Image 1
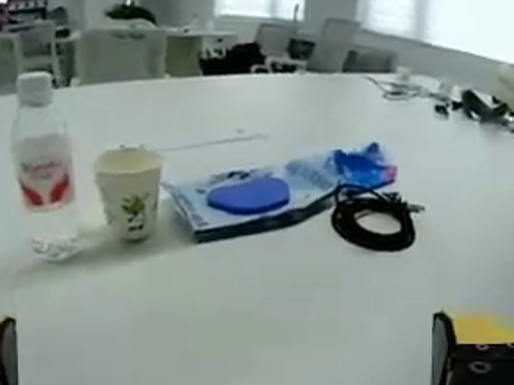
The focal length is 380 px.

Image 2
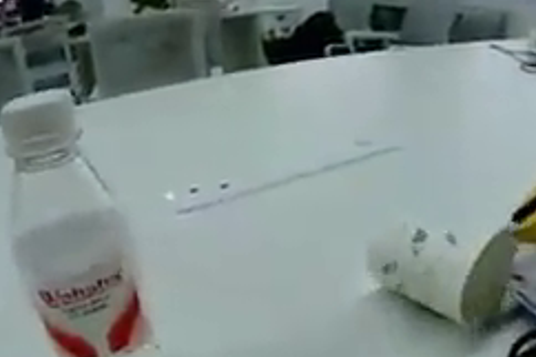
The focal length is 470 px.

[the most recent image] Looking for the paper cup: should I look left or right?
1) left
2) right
2
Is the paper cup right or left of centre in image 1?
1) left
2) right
1
